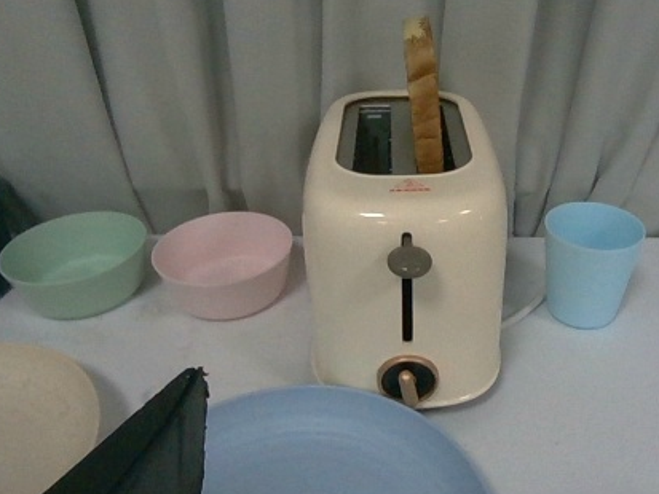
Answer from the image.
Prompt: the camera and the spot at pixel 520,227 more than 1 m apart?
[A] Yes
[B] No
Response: B

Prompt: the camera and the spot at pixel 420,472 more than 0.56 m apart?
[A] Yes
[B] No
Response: B

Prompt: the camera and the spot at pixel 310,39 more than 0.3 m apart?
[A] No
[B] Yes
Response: B

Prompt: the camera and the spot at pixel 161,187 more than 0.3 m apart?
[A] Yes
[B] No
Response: A

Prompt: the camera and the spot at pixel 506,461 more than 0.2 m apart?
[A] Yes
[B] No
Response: A

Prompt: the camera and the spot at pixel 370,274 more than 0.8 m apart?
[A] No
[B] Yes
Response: A

